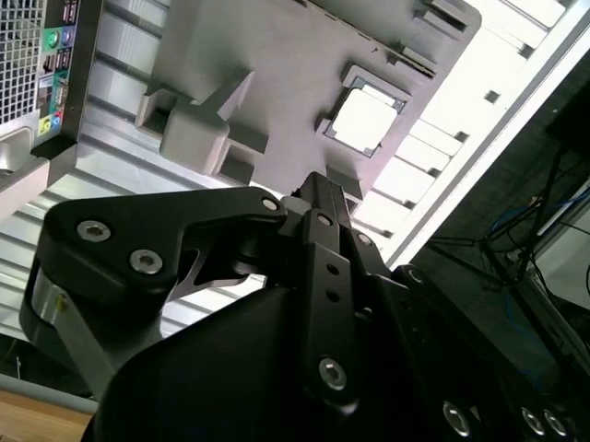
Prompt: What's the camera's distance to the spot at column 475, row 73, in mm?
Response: 297 millimeters

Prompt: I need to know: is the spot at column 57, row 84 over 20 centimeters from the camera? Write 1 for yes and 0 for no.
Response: 1

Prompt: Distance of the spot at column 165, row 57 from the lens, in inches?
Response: 11.6 inches

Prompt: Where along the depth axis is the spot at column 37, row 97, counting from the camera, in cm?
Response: 26.6 centimeters

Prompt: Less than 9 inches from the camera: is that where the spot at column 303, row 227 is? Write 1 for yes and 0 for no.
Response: 1

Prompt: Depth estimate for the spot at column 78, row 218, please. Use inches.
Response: 3.0 inches

